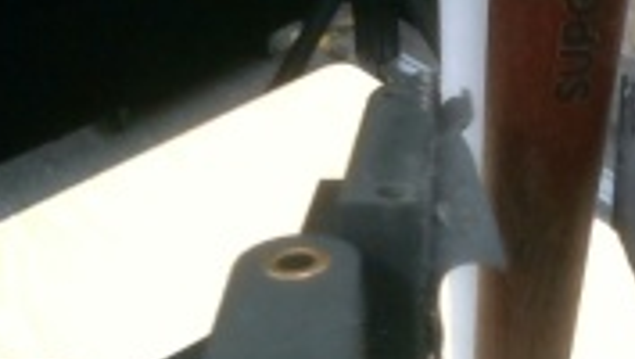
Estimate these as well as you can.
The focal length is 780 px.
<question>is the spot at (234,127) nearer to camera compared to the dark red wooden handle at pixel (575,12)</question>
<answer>No.</answer>
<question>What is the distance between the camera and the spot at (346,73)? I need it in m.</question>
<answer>0.757 m.</answer>
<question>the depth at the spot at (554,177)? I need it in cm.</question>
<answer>10.5 cm.</answer>
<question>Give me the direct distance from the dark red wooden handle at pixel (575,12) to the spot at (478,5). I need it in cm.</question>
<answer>4.6 cm.</answer>
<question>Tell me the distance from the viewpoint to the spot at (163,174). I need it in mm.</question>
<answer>673 mm.</answer>
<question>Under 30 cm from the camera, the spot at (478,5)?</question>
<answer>Yes.</answer>
